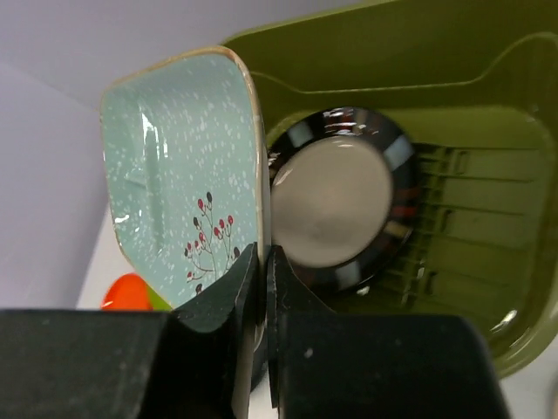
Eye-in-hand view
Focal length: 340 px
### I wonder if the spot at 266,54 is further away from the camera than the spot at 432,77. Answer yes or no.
yes

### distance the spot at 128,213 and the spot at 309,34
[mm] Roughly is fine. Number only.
249

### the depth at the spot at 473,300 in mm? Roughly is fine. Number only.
303

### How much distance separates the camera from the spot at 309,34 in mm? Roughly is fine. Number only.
345

